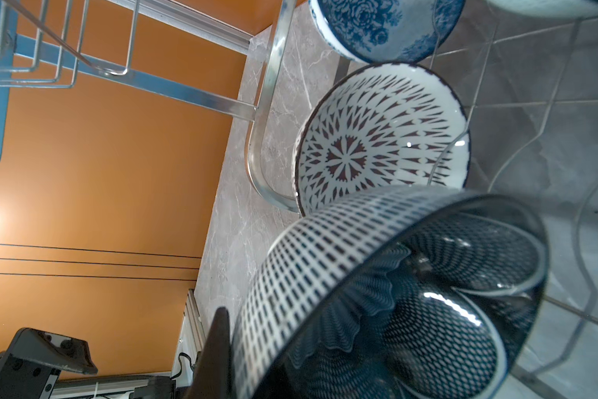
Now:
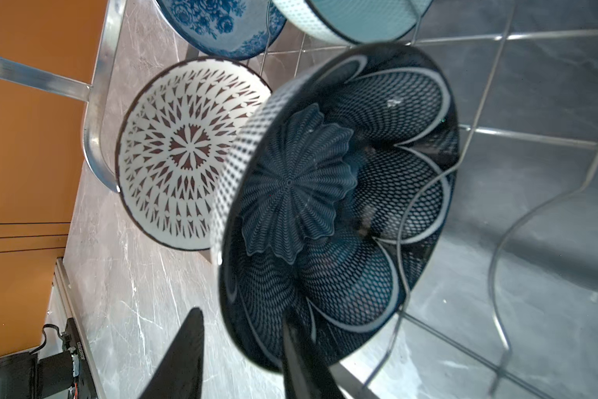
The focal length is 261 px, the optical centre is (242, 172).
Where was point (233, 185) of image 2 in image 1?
moved
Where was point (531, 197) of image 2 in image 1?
out of view
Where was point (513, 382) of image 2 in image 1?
out of view
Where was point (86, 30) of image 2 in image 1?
[220, 91]
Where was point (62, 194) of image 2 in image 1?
[196, 231]
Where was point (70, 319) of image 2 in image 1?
[201, 352]
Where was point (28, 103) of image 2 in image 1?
[177, 156]
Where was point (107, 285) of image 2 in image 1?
hidden
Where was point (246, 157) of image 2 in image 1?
moved
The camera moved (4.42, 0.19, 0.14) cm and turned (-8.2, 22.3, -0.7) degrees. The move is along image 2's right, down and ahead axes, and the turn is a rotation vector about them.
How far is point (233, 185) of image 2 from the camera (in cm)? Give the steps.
Same point in image 1: it moved, so can't triangulate
Depth ≈ 7.0 cm
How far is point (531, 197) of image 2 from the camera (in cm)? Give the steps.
Same point in image 1: out of view, so can't triangulate
Depth ≈ 13.0 cm
